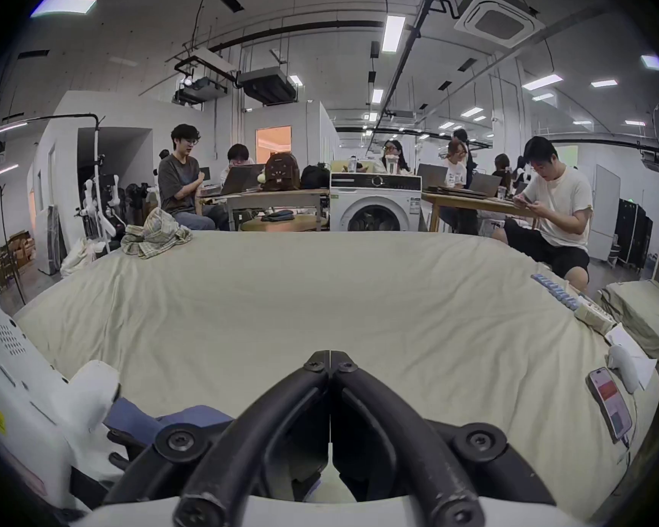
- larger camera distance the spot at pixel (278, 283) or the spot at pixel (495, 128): The spot at pixel (495, 128).
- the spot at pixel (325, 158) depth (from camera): 6206 mm.
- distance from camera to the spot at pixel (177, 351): 282 mm.
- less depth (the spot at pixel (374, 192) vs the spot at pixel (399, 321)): The spot at pixel (399, 321).
